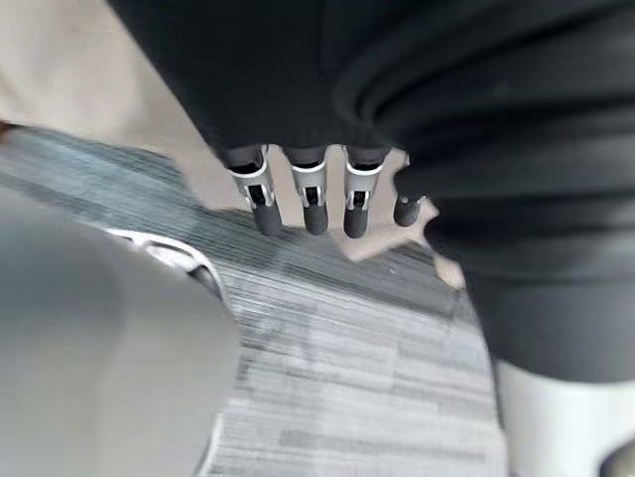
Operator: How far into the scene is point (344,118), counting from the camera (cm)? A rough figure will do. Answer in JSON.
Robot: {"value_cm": 8}
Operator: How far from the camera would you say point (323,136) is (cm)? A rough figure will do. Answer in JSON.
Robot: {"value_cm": 9}
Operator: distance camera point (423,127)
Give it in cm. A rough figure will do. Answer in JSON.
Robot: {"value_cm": 6}
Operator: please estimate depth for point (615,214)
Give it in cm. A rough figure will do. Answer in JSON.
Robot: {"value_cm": 5}
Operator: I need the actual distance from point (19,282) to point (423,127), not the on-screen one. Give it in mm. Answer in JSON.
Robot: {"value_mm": 125}
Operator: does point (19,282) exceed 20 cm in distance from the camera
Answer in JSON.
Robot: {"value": false}
